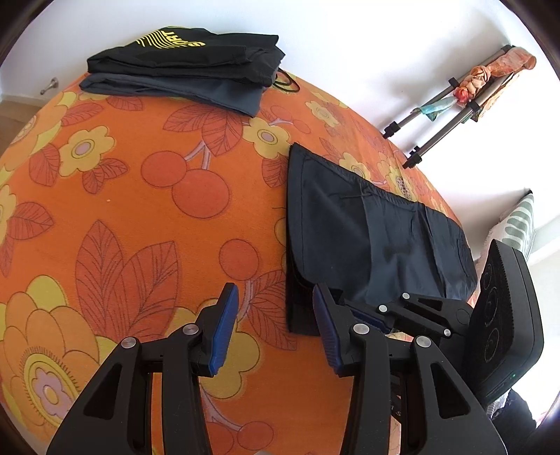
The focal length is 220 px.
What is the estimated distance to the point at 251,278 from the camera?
0.153 meters

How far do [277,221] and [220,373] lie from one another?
0.129 metres

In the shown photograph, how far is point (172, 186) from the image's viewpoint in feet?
0.503

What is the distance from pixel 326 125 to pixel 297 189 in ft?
0.576

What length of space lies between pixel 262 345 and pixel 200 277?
2.53 inches

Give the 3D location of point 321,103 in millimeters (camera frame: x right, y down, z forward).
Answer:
(85, -241, 342)

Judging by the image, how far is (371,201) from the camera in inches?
10.03

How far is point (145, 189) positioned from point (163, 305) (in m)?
0.088

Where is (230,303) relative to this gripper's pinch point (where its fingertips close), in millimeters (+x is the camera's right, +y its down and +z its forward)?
(-22, -1, -33)

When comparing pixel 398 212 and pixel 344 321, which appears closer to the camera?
pixel 344 321

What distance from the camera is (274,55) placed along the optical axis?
24.4 cm

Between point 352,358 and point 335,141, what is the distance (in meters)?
0.301

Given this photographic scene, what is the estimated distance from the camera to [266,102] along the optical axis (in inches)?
10.18

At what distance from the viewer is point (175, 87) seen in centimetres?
17.0

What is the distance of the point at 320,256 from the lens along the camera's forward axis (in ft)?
0.608

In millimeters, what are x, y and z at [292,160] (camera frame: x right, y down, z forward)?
(18, -76, 217)

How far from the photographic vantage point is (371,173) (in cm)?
30.7

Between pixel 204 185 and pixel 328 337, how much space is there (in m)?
0.144

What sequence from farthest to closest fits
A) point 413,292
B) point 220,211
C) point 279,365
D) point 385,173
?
1. point 385,173
2. point 413,292
3. point 220,211
4. point 279,365

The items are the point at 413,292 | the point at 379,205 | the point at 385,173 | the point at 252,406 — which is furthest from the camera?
the point at 385,173

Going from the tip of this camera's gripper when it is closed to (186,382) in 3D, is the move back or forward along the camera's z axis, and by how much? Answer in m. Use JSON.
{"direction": "back", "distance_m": 0.082}

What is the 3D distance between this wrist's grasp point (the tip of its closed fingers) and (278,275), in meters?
0.033

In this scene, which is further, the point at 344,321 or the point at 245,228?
the point at 245,228

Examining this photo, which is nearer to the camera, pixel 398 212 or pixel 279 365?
pixel 279 365

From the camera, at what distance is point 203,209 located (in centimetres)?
15.8

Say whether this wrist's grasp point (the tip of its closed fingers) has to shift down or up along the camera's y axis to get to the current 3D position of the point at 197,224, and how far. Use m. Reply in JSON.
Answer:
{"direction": "up", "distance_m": 0.040}

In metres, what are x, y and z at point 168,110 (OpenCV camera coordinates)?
(-0.114, -0.131, 0.181)
